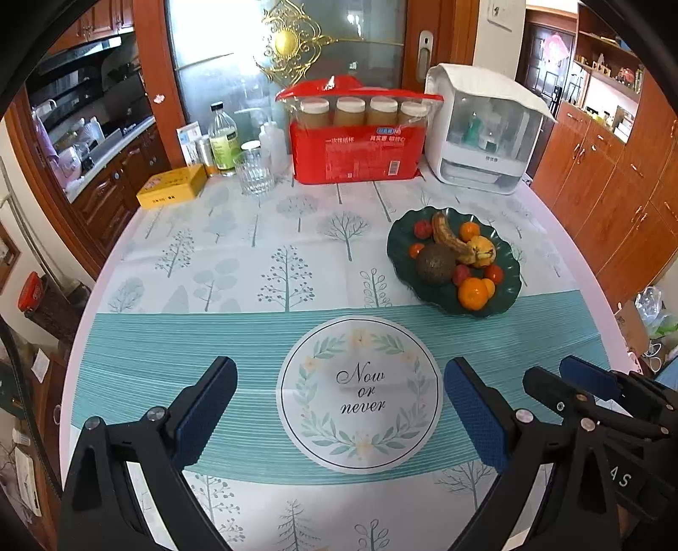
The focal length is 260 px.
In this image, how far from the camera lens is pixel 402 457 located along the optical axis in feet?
0.81

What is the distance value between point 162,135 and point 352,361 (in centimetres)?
78.0

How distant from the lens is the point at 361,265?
41.1cm

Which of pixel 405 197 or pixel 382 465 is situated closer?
pixel 382 465

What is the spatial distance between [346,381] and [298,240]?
256 mm

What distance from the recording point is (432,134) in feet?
1.70

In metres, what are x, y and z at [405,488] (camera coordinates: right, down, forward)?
(0.077, 0.227, 0.223)

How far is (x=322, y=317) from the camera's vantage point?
35.7 centimetres

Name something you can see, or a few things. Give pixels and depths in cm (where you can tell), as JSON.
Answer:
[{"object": "glass door", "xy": [237, 55]}, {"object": "tablecloth", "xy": [254, 263], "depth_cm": 41.5}]

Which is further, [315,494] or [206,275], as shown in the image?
[206,275]

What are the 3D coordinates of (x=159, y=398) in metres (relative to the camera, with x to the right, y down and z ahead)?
(-0.246, 0.154, 0.275)

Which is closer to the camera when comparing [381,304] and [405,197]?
[381,304]

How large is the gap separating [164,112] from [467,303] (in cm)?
84.8

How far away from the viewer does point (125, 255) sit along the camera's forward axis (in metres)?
0.44

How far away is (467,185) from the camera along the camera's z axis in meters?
0.56

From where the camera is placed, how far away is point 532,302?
36.5 cm

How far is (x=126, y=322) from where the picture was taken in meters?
0.34

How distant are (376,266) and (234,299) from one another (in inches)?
8.98
